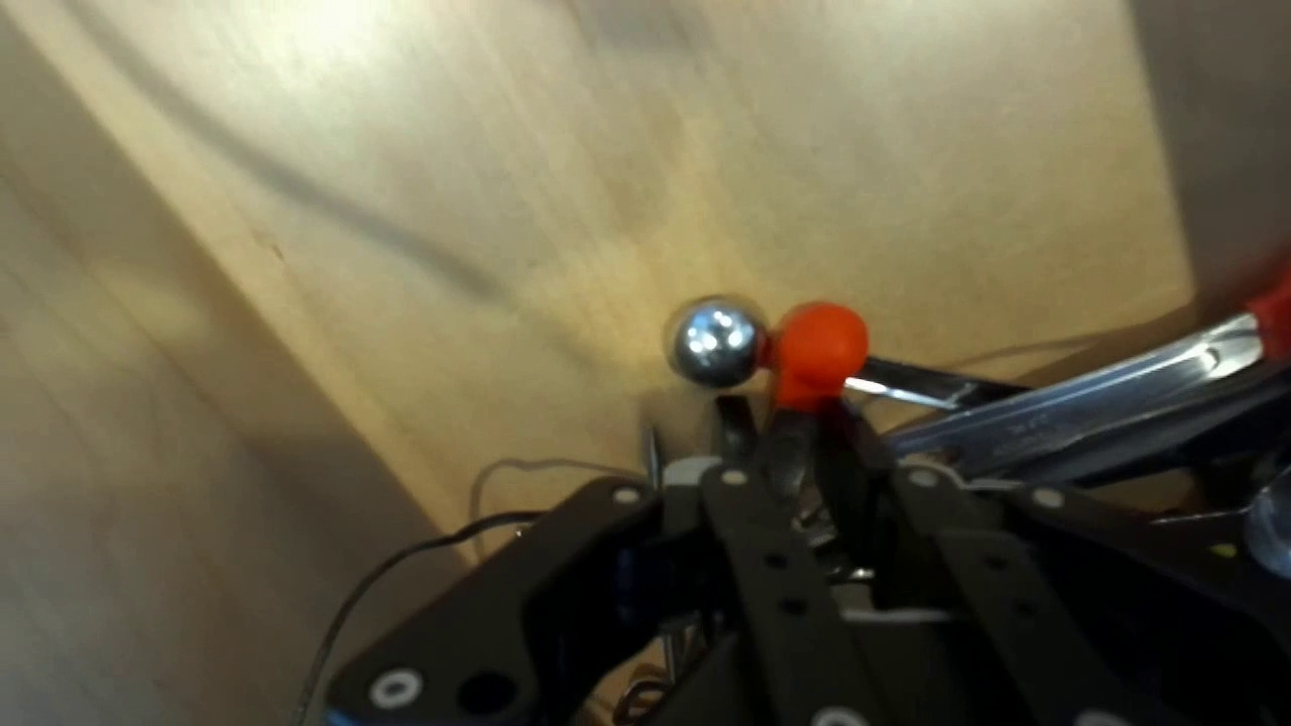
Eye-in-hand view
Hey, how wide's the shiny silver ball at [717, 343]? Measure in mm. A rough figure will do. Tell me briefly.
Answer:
Close to 21 mm.
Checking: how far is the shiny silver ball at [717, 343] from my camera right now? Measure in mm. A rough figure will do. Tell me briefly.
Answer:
Around 162 mm.
